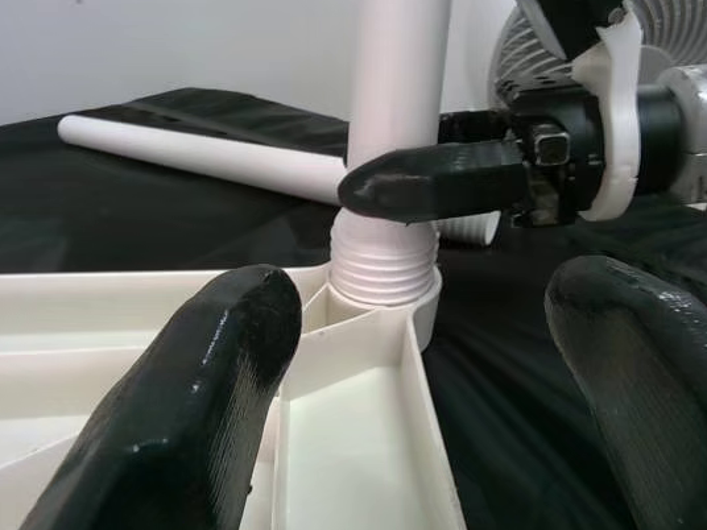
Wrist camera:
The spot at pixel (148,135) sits 15.7 inches from the camera.
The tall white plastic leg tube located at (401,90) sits 7.6 inches from the camera.
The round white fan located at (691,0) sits 14.0 inches from the camera.
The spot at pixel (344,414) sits 8.2 inches from the camera.
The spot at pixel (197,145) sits 15.1 inches from the camera.
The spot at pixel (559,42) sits 7.4 inches from the camera.
